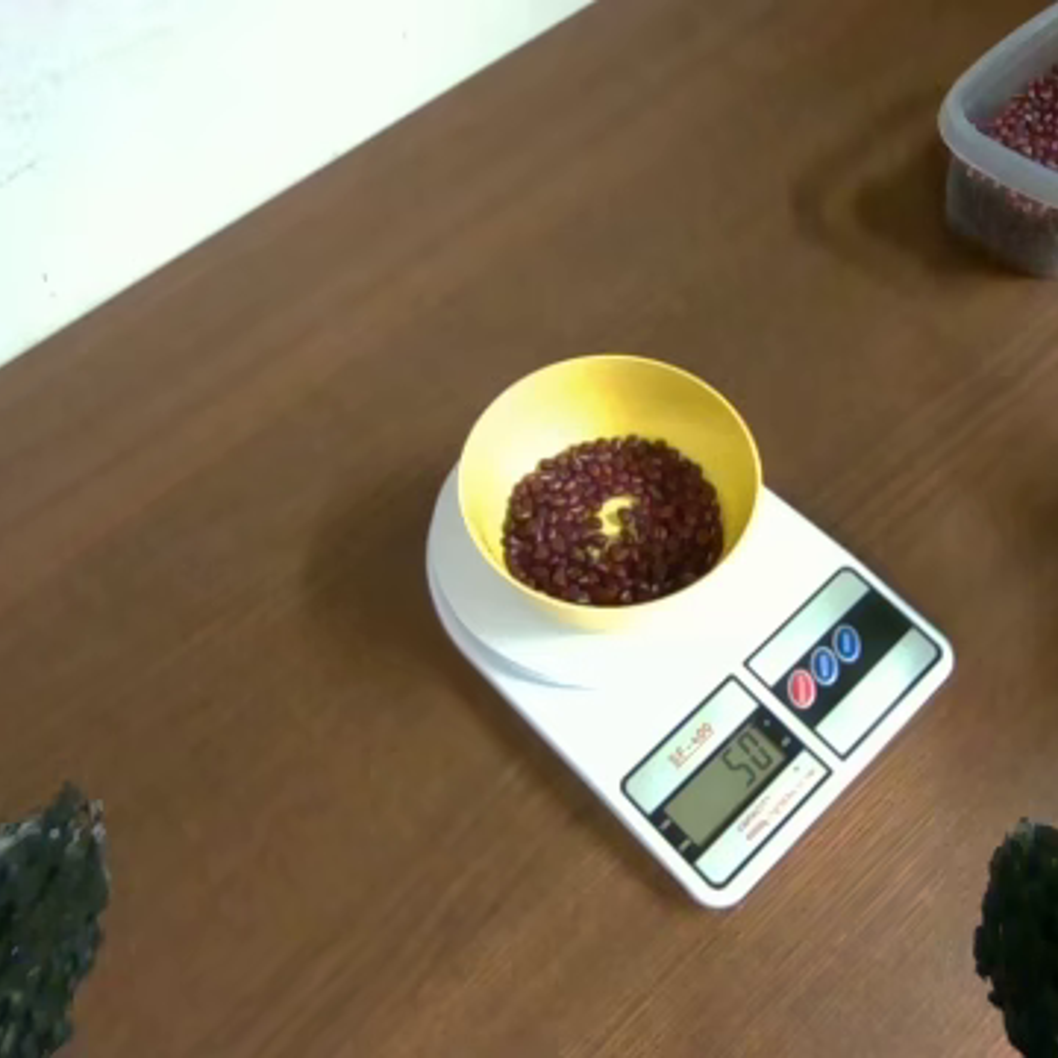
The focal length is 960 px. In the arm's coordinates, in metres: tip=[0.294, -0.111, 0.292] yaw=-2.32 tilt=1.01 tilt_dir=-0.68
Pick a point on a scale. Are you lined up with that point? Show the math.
Scale: at (853, 662)
Spot straight below the gripper: (640, 1045)
Error right in the image ≈ 0.094 m
Error up in the image ≈ 0.142 m
Image right, in the arm's axes = (cos(yaw), sin(yaw)) = (cos(-2.32), sin(-2.32)) = (-0.681, -0.732)
Image up, in the arm's axes = (-sin(yaw), cos(yaw)) = (0.732, -0.681)
Move = error right × image right + error up × image up = 0.094 × (-0.681, -0.732) + 0.142 × (0.732, -0.681) = (0.040, -0.166) m
Goal = tip + move = (0.294, -0.111) + (0.040, -0.166) = (0.334, -0.277) m
Distance to move = √(0.040² + (-0.166)²) = 0.171 m
Lined up (within 0.02 m)? 0.171 ≥ 0.02, so no
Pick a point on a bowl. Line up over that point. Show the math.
Bowl: at (489, 445)
Spot straight below the gripper: (640, 1045)
Error right in the image ≈ -0.054 m
Error up in the image ≈ 0.216 m
Image right, in the arm's axes = (cos(yaw), sin(yaw)) = (cos(-2.32), sin(-2.32)) = (-0.681, -0.732)
Image up, in the arm's axes = (-sin(yaw), cos(yaw)) = (0.732, -0.681)
Move = error right × image right + error up × image up = -0.054 × (-0.681, -0.732) + 0.216 × (0.732, -0.681) = (0.195, -0.108) m
Goal = tip + move = (0.294, -0.111) + (0.195, -0.108) = (0.489, -0.219) m
Distance to move = √(0.195² + (-0.108)²) = 0.223 m
Lined up already (within 0.02 m)? 0.223 ≥ 0.02, so no
